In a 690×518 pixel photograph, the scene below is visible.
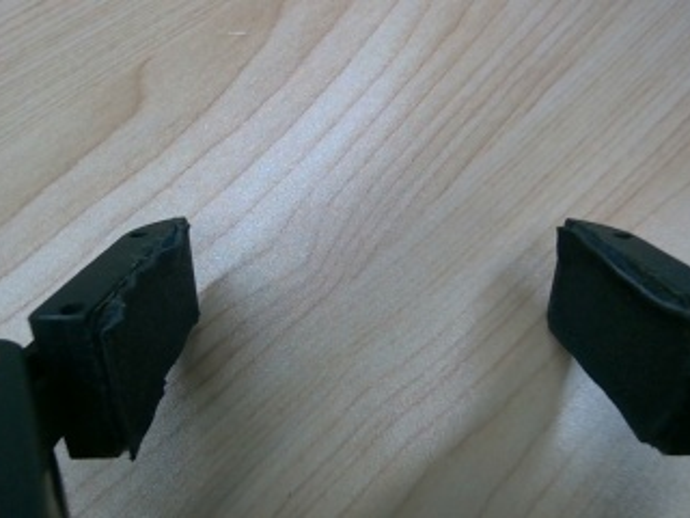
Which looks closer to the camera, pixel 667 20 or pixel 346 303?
pixel 346 303

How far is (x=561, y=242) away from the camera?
90mm

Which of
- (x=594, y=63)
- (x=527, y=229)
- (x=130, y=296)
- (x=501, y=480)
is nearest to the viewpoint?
(x=130, y=296)

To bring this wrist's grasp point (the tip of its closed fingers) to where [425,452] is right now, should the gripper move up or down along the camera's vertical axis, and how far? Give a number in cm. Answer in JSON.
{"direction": "down", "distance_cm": 3.7}

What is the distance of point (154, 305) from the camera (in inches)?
2.94

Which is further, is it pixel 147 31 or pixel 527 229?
pixel 147 31

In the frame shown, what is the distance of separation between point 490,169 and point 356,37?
5.6 centimetres

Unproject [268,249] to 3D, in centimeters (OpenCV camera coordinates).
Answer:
(-1.8, -0.2, 11.0)

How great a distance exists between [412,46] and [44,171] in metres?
0.104

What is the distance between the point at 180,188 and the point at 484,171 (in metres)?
0.076

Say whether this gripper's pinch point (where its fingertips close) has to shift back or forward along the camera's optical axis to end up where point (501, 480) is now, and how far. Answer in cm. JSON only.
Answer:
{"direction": "back", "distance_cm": 1.9}

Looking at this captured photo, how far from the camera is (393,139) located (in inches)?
4.81

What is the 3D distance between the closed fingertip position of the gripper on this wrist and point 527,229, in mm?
36

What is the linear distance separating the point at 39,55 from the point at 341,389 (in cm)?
12.5

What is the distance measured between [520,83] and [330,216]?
0.067 meters

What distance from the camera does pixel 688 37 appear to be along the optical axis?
138 millimetres

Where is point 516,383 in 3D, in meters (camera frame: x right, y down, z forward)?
(0.037, 0.026, 0.100)

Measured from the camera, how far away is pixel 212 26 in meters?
0.136

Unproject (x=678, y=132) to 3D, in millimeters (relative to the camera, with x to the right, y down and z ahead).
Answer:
(89, -34, 125)

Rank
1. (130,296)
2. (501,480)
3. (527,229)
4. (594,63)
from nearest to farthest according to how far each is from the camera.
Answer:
1. (130,296)
2. (501,480)
3. (527,229)
4. (594,63)

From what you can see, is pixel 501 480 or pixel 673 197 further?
pixel 673 197

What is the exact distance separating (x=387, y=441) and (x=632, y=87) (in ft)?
0.384

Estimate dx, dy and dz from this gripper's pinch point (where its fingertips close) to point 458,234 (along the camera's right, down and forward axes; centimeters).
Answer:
(1.8, -0.8, 0.1)

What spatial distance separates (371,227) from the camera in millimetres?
113

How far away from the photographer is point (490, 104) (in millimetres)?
127

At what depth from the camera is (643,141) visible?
0.124 meters

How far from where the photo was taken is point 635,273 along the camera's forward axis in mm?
74
